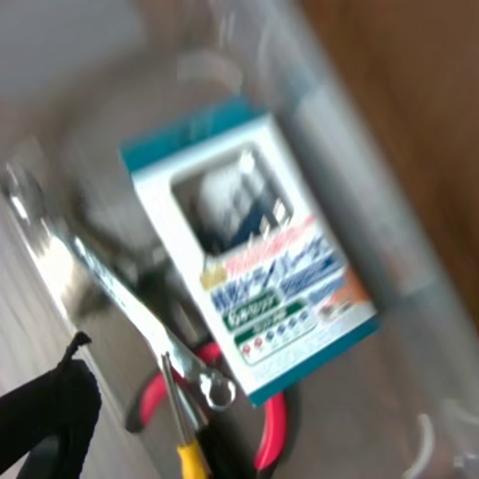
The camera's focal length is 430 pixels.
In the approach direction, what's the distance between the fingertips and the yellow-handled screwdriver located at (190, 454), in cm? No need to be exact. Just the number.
8

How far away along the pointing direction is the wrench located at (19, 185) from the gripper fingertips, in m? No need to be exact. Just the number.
0.16

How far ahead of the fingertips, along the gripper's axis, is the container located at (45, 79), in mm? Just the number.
186

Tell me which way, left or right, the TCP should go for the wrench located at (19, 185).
left

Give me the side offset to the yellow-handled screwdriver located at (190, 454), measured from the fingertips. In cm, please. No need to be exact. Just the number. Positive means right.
-6

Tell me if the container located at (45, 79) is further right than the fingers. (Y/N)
N

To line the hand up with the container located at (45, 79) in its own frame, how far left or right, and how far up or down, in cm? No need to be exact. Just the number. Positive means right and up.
-15, 5

